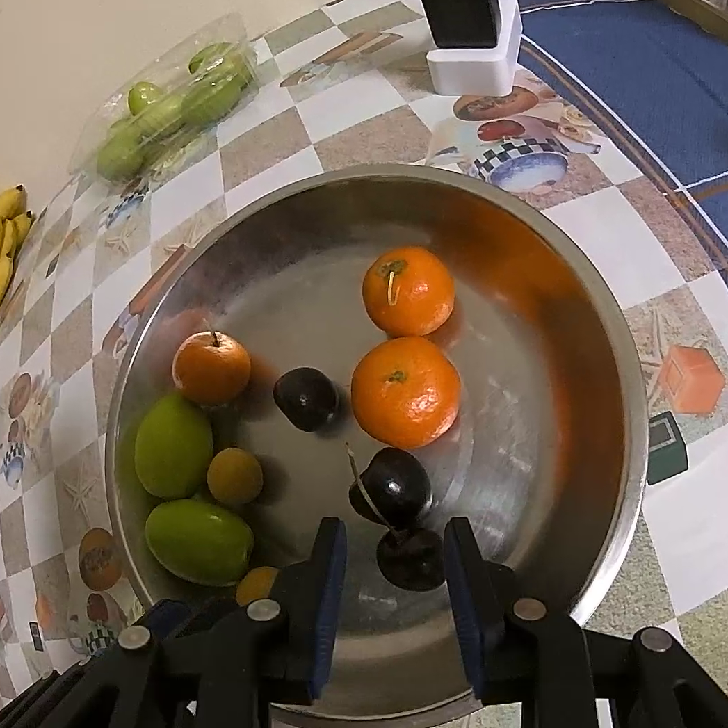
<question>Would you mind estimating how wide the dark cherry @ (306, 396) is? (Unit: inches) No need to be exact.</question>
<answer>Roughly 1 in.</answer>
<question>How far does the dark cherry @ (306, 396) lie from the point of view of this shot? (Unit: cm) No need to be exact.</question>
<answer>Roughly 17 cm.</answer>
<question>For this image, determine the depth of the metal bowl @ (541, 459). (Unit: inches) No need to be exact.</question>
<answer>Roughly 6 in.</answer>
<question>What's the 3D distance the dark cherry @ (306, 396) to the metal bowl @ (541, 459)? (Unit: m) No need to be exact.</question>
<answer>Roughly 0.09 m.</answer>
